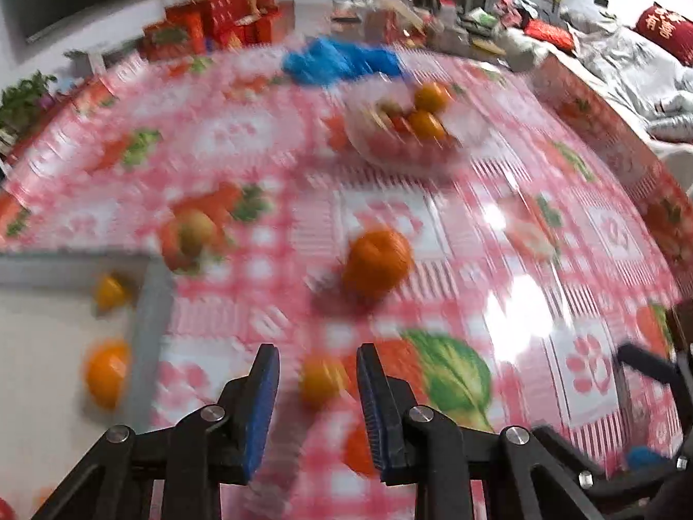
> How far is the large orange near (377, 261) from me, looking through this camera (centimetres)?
roughly 16.6 centimetres
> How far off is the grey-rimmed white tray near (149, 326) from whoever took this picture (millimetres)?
roughly 147 millimetres
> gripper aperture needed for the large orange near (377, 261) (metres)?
roughly 0.034 metres
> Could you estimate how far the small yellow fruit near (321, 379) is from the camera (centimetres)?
roughly 14.1 centimetres
